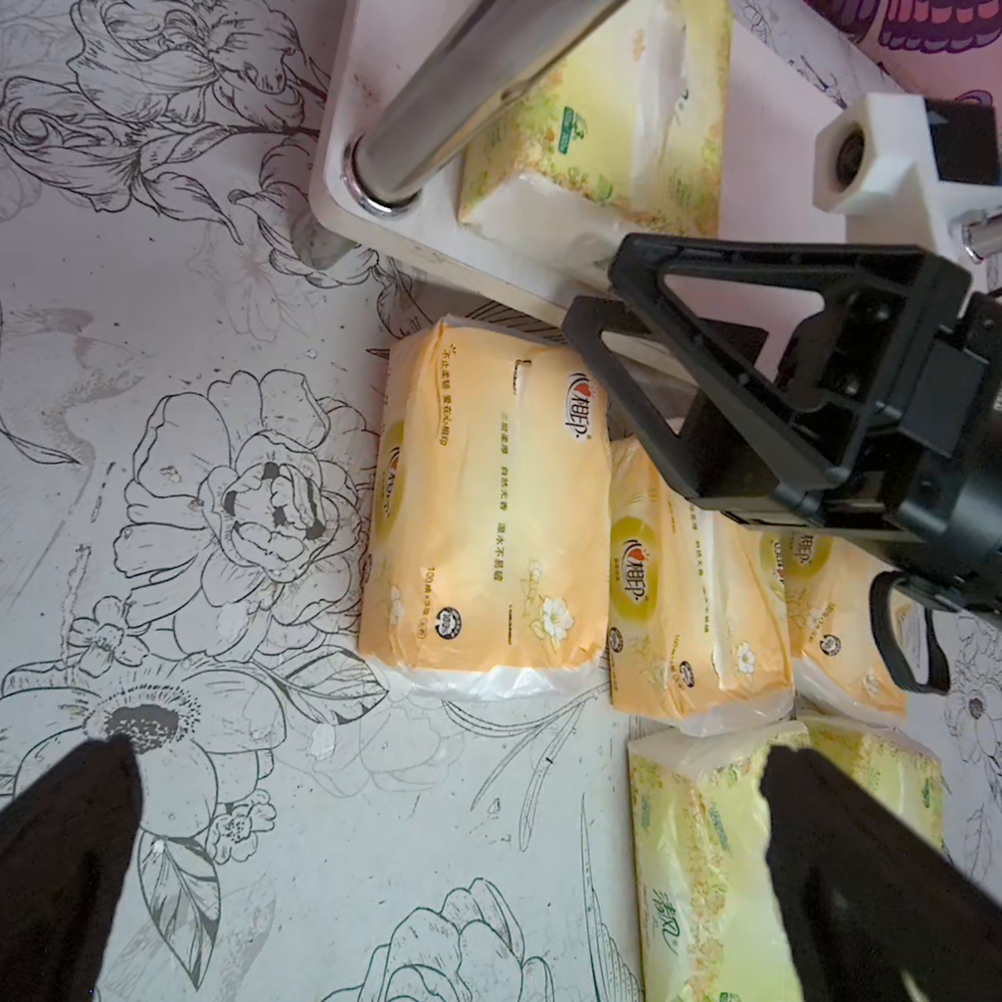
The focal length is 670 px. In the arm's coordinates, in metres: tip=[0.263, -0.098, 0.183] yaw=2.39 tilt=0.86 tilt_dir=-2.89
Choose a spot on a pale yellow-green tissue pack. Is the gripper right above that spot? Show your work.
Pale yellow-green tissue pack: pixel (700, 815)
Where the gripper would land: (196, 654)
Offset right in the image ~ 0.213 m
Offset up in the image ~ -0.073 m
Image right, in the arm's axes = (cos(yaw), sin(yaw)) = (cos(2.39), sin(2.39)) = (-0.731, 0.683)
Image up, in the arm's axes = (-sin(yaw), cos(yaw)) = (-0.683, -0.731)
Move = offset right * image right + offset up * image up = 0.213 * (-0.731, 0.683) + (-0.073) * (-0.683, -0.731) = (-0.106, 0.199) m
Goal = tip + move = (0.263, -0.098) + (-0.106, 0.199) = (0.157, 0.101) m
Distance to move = sqrt((-0.106)**2 + 0.199**2) = 0.225 m
Lined up (within 0.02 m)? 0.225 >= 0.02, so no
